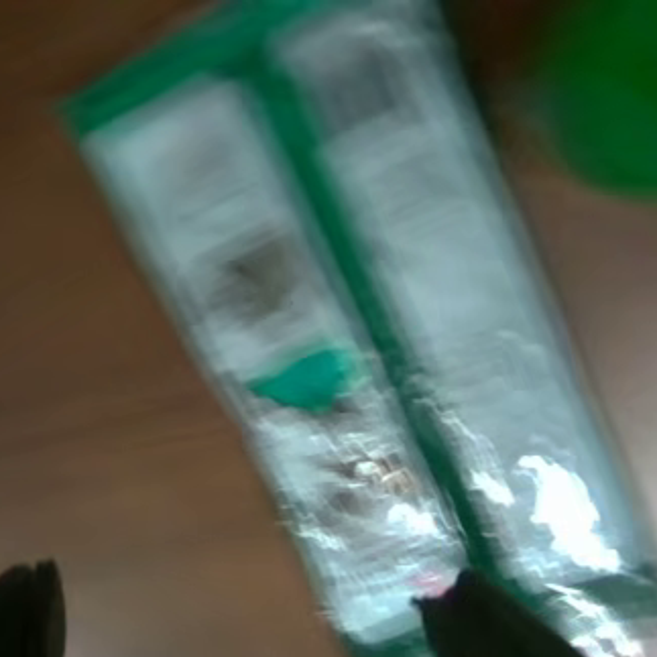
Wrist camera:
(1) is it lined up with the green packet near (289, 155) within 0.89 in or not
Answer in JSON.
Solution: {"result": false}
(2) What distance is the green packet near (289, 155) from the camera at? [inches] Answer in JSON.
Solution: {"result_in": 10.1}
